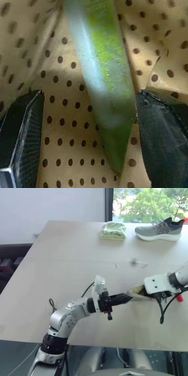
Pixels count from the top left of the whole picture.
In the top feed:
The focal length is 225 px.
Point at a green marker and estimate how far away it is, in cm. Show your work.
Pixel: (97, 65)
Opposite edges: (84, 80), (129, 67)
Size in pixels = √((129 − 84)² + (80 − 67)²) = 47 px
Real size ≈ 2.2 cm
Distance from the camera = focal length × real size / size in pixels = 225 × 2.2 / 47 = 10.5 cm
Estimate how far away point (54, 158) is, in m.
0.109
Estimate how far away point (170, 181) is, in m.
0.070
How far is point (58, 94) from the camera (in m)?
0.112
